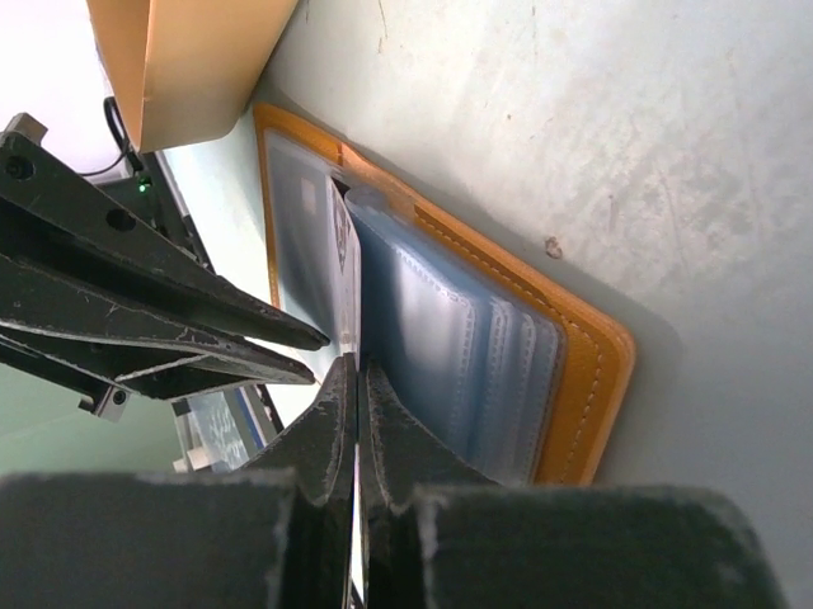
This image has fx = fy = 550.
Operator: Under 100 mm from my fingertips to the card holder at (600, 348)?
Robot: Yes.
